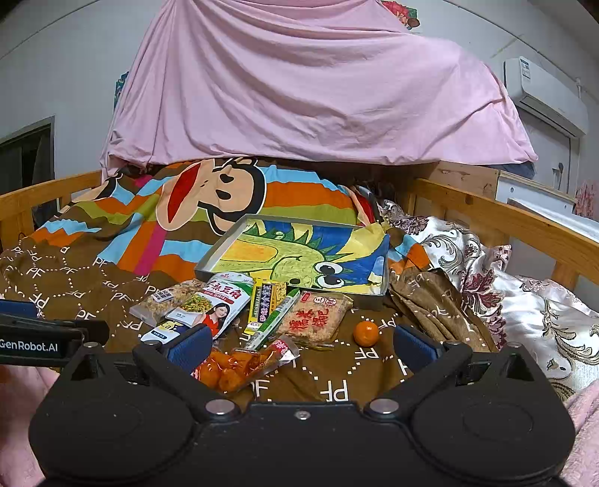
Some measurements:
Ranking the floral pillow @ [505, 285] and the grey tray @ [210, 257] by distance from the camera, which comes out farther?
the grey tray
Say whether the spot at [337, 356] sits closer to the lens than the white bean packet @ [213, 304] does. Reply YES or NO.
YES
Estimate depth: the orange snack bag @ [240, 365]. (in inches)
11.2 in
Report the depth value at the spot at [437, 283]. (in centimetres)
42.9 cm
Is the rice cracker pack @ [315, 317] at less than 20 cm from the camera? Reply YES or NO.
NO
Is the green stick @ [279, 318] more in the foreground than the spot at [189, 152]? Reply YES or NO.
YES
